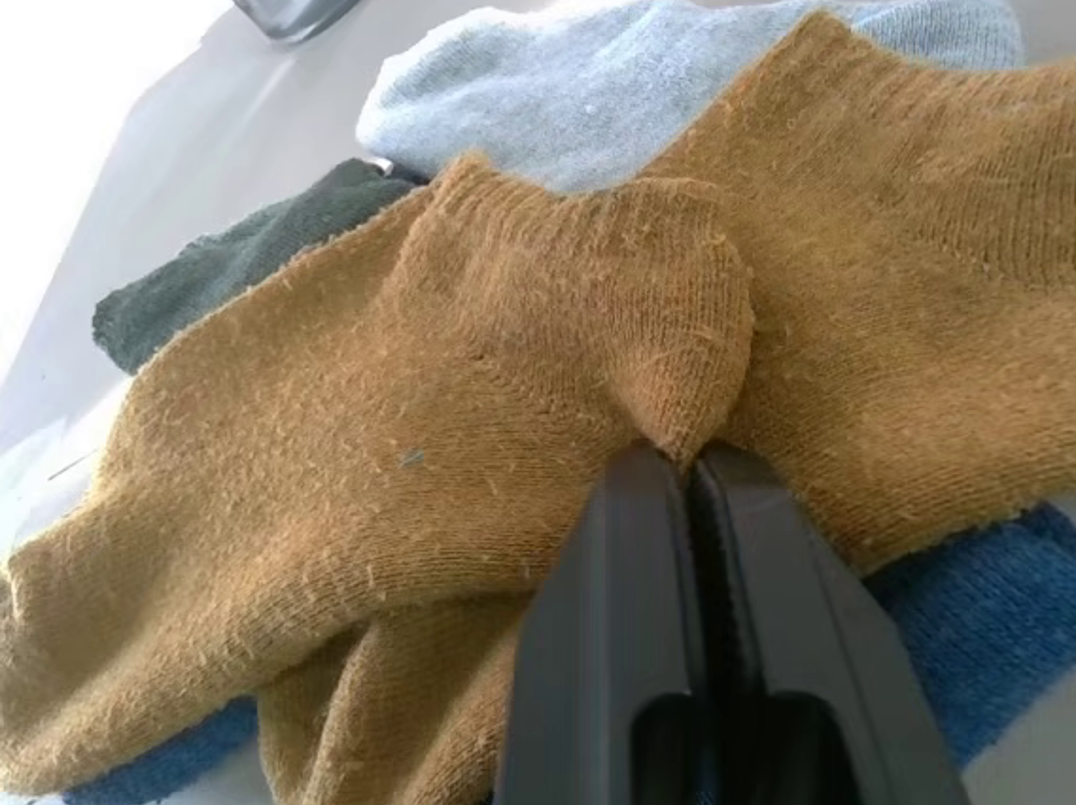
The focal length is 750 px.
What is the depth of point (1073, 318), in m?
0.088
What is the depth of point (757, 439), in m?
0.095
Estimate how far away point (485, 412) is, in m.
0.108
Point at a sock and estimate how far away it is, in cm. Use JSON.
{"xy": [347, 475], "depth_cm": 11.1}
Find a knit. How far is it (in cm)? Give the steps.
Location: (137, 318)
Edges: (101, 346), (374, 167)
Apparent span = √((374 - 101)² + (346 - 167)²) = 326 px
Real span ≈ 8.1 cm
Distance = focal length · real span / apparent span = 750 · 8.1 / 326 = 18.6 cm
